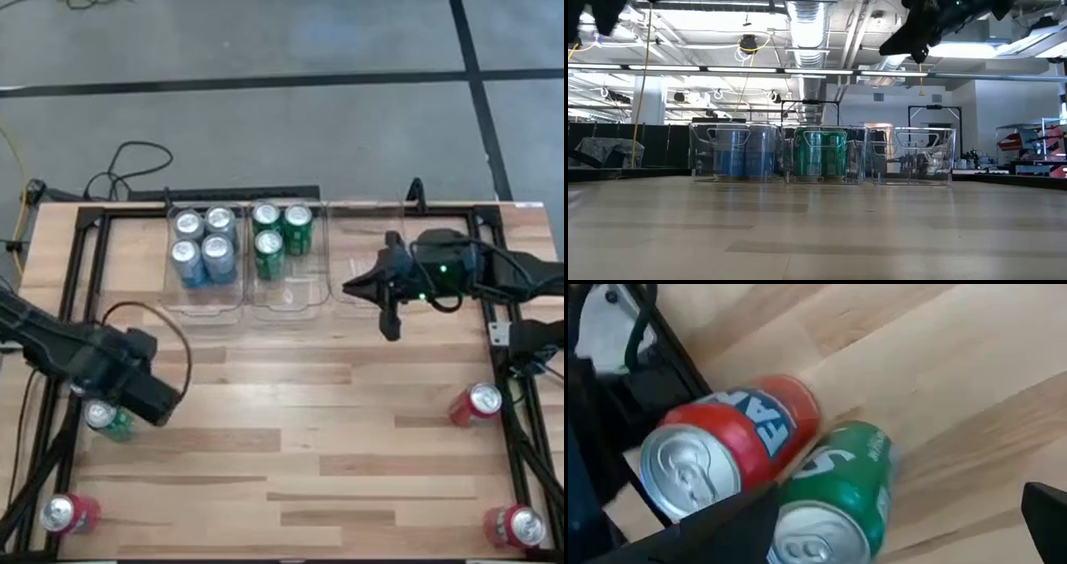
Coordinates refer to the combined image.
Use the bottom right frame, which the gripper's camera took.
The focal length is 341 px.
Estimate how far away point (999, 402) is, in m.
0.248
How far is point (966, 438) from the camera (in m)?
0.262
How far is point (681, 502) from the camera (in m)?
0.173
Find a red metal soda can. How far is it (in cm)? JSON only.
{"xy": [725, 445], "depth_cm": 16.2}
